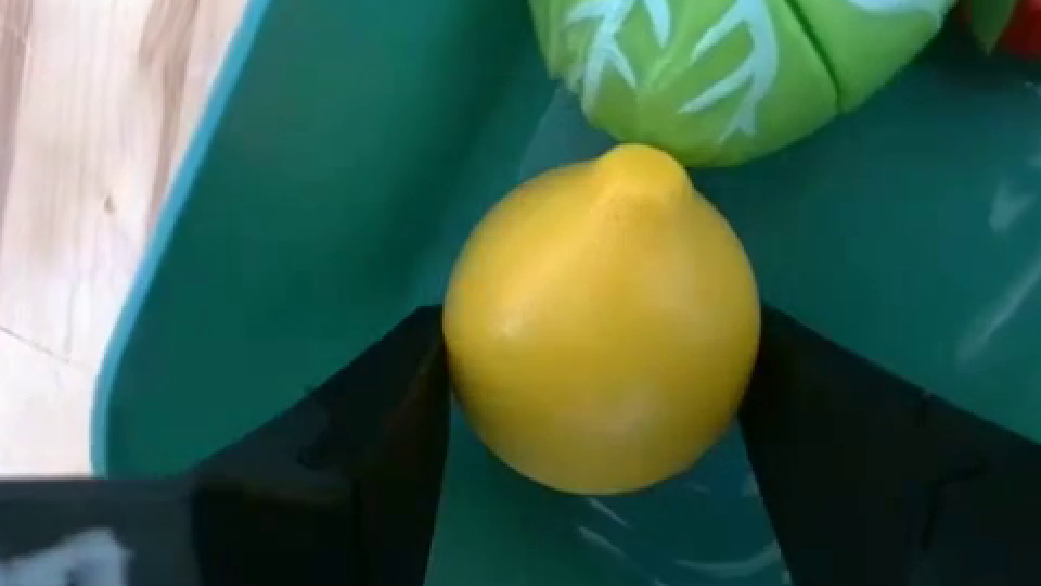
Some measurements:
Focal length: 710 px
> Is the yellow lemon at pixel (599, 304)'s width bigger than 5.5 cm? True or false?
false
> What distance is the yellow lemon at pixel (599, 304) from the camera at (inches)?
The yellow lemon at pixel (599, 304) sits about 3.3 in away.
